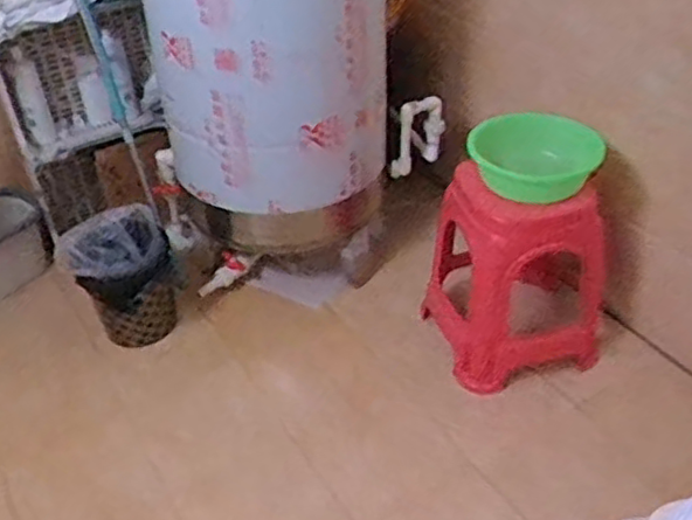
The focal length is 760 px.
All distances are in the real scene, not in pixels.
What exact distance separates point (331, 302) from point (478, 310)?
37.2cm

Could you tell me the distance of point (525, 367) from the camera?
1762mm

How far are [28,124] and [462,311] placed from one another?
4.003 ft

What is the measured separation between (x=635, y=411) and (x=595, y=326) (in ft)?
0.68

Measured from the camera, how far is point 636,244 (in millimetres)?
1643

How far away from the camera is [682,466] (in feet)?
5.15

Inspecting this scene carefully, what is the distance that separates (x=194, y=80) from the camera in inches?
65.58

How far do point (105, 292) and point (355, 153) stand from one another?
691 mm

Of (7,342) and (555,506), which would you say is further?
(7,342)

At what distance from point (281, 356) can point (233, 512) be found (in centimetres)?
47.7

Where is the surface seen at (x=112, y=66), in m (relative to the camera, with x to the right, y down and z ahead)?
(-0.604, -0.503, 1.982)

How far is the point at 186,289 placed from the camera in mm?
1969

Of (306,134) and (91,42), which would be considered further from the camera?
(91,42)

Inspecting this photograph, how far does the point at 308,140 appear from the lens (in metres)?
1.72

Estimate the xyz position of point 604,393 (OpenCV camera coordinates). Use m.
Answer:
(0.583, 0.300, 1.720)

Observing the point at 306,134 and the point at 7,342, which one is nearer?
the point at 306,134

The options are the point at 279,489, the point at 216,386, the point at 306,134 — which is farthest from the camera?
the point at 216,386

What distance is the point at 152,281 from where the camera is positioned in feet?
6.25

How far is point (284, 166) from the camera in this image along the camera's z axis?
1758 mm

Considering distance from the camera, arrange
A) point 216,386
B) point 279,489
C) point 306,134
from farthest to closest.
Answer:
point 216,386, point 306,134, point 279,489

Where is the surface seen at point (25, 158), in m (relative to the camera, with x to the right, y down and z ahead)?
(-0.856, -0.271, 2.040)

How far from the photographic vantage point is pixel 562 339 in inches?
69.22

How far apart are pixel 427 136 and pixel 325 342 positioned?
60.8 cm
